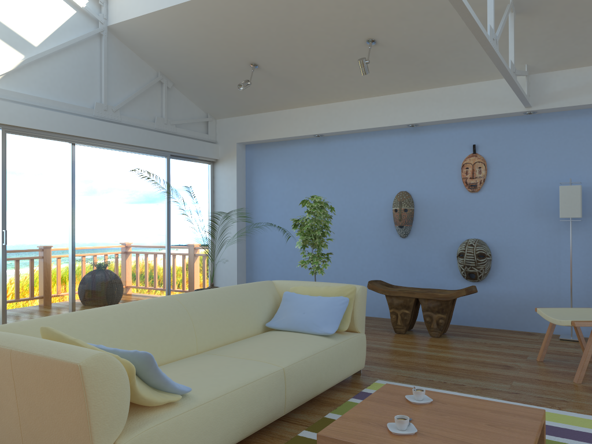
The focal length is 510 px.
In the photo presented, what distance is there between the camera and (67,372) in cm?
177

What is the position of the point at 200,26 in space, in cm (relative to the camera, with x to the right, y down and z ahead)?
(-98, -200, 525)

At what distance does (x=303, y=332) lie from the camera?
3.45 metres

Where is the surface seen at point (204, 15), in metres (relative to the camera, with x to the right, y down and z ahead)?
(-0.91, -2.05, 5.08)

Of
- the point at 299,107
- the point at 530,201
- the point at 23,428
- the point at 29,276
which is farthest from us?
the point at 299,107

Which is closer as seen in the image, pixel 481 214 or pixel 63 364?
pixel 63 364

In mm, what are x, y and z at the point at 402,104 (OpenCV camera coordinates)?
(1176, -1298, 5685)

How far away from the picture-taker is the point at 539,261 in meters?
5.14

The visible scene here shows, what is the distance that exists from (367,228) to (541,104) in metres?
2.25

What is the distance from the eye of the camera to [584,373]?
11.5 ft

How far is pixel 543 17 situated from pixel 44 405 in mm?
4534

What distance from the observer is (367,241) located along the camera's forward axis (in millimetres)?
6108

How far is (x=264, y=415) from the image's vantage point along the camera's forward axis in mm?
2562

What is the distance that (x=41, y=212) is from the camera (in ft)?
16.1

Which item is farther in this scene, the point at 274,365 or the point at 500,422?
the point at 274,365

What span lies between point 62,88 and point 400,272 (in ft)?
13.5

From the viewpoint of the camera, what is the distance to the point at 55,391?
1.83 meters

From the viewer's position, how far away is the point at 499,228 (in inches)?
210

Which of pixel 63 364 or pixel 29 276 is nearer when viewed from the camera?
pixel 63 364

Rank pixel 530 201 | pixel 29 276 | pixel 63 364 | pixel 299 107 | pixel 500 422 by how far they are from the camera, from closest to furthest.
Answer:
pixel 63 364 < pixel 500 422 < pixel 29 276 < pixel 530 201 < pixel 299 107

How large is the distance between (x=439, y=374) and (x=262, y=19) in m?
3.59

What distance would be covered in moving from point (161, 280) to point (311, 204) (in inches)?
90.9

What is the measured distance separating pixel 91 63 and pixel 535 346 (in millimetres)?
5200
